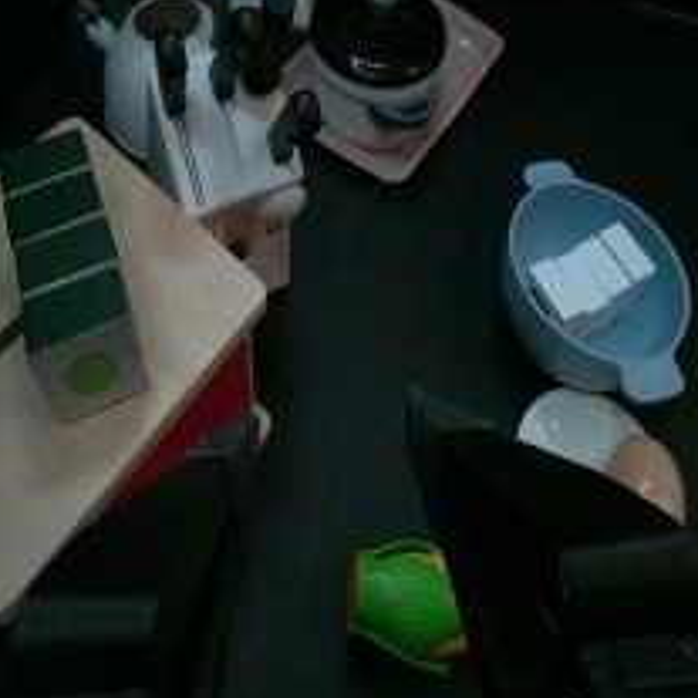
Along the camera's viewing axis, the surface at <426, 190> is 0.48 m out.
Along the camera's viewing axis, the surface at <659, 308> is 0.40 m out.
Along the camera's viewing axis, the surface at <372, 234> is 0.45 m out.
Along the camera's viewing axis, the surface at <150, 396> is 0.24 m out.
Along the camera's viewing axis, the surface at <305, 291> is 0.42 m out.
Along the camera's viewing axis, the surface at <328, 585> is 0.33 m out.
